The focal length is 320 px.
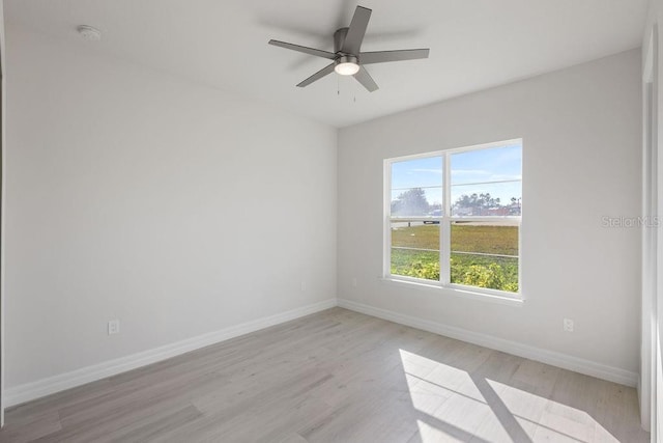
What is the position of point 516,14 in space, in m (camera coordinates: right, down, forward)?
(1.29, -1.44, 2.19)

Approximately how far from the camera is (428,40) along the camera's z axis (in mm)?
2527

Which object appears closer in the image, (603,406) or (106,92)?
(603,406)

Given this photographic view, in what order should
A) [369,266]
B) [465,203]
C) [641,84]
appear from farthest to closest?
[369,266] > [465,203] > [641,84]

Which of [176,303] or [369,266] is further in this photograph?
[369,266]

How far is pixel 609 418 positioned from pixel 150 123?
175 inches

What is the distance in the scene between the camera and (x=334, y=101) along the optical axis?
3.83m

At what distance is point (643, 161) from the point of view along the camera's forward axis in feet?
7.57

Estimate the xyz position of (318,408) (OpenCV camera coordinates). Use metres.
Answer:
(-0.10, 1.39, 2.35)

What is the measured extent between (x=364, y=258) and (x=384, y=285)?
504 millimetres

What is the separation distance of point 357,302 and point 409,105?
2.84 m

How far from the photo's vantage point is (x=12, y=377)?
7.72 feet

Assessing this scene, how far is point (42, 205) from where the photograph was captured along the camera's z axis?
2.48 meters

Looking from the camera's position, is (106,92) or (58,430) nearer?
(58,430)

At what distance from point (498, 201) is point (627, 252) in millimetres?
1152

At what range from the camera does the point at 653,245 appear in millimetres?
1893

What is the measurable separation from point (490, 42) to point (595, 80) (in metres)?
1.10

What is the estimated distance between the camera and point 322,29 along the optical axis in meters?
2.38

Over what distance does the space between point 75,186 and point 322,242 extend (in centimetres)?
302

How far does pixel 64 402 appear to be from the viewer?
2404mm

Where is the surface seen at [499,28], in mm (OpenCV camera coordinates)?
(1255, -1436, 2350)

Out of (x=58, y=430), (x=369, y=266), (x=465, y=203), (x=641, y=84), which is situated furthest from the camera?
(x=369, y=266)

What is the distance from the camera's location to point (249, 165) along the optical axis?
3848mm
